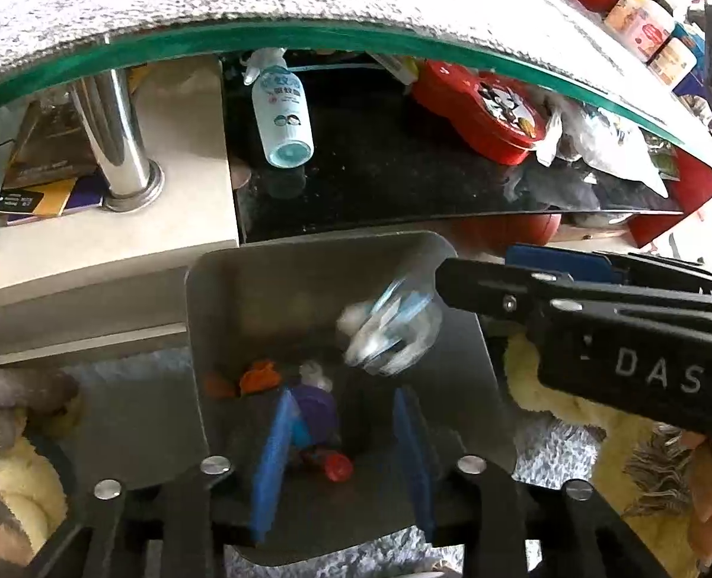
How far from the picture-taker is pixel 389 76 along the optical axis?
0.37 m

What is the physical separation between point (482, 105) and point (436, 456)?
1.154ft

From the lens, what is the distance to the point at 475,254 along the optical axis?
479mm

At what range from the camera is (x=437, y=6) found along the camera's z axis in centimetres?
12.8

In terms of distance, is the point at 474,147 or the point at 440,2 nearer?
the point at 440,2

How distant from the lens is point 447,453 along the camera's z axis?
0.265 ft

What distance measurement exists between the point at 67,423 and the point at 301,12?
17.66 inches

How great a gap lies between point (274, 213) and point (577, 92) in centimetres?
22.0

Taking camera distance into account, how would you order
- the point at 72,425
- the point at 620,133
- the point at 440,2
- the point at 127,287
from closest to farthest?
the point at 440,2 < the point at 127,287 < the point at 72,425 < the point at 620,133

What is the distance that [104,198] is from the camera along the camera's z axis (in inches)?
8.41

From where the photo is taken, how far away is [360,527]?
0.18 meters

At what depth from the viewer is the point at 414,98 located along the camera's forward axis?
366 millimetres

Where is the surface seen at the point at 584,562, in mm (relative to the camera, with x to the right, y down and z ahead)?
(41, 47, 41)

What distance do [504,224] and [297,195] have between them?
0.27 metres

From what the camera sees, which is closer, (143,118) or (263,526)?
(263,526)

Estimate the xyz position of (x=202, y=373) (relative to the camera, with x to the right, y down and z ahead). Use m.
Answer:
(-0.086, 0.047, 0.188)

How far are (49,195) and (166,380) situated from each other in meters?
0.25

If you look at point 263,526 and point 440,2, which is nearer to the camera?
point 263,526

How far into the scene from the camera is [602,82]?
15.7 cm

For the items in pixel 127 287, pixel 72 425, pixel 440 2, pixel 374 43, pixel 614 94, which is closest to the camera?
pixel 374 43

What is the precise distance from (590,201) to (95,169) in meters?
0.56

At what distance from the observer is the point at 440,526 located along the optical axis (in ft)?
0.19

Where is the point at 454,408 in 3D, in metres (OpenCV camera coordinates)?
(0.064, 0.077, 0.223)
